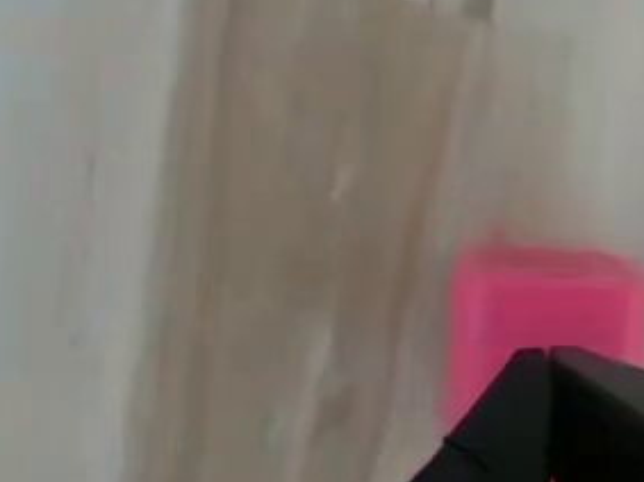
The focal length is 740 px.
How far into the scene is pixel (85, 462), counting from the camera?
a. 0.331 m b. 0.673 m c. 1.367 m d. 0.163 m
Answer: d. 0.163 m
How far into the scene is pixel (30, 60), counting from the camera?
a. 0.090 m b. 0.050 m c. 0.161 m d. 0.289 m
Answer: c. 0.161 m
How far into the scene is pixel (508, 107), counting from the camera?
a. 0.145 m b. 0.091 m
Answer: a. 0.145 m
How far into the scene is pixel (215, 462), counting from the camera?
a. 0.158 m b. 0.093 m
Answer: a. 0.158 m
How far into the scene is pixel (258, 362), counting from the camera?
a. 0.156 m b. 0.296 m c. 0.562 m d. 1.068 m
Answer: a. 0.156 m
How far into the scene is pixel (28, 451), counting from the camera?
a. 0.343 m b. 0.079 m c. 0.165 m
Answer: c. 0.165 m
